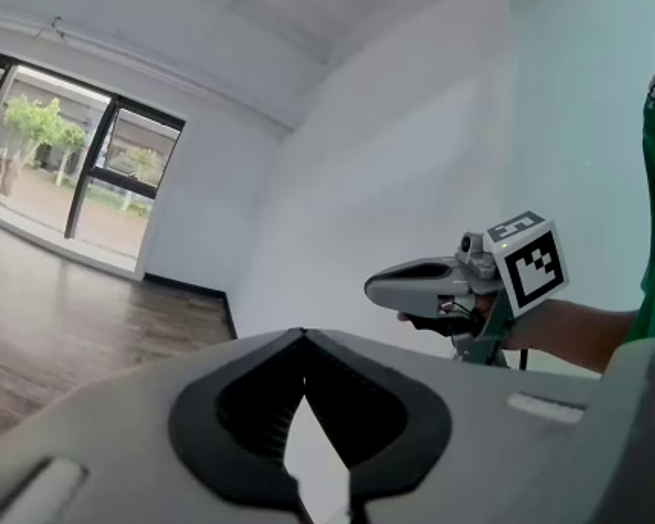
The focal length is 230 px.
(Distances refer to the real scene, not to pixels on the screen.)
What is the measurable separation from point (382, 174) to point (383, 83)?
679 mm

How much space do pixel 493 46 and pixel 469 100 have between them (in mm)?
277

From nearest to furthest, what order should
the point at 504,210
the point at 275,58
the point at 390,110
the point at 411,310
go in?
the point at 411,310 → the point at 504,210 → the point at 390,110 → the point at 275,58

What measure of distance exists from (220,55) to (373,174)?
2.152 metres

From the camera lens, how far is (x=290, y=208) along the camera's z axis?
1.654 m

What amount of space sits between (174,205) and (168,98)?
1.118 metres

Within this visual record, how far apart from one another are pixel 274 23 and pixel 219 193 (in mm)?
2018

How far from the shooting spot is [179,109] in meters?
1.693

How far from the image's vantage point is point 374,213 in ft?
3.059

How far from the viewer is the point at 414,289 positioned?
24.8 centimetres

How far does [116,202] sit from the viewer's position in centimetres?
186.8

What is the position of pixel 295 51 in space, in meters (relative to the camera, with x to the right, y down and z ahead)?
(-0.310, -2.280, 1.853)

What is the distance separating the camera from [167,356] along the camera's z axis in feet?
4.416

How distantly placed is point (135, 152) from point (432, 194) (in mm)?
2790

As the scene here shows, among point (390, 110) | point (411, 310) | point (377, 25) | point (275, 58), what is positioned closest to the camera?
point (411, 310)

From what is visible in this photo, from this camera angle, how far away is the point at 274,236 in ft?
5.800

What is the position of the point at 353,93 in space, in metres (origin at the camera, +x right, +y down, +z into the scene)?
(0.205, -1.158, 1.341)

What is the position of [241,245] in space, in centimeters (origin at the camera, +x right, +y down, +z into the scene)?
(-93.2, -16.7, 241.0)

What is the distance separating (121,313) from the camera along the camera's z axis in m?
1.430

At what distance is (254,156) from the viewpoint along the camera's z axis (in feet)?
7.177

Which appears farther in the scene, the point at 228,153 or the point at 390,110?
the point at 228,153

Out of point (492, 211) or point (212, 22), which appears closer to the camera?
point (492, 211)

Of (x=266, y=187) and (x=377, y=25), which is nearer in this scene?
(x=377, y=25)
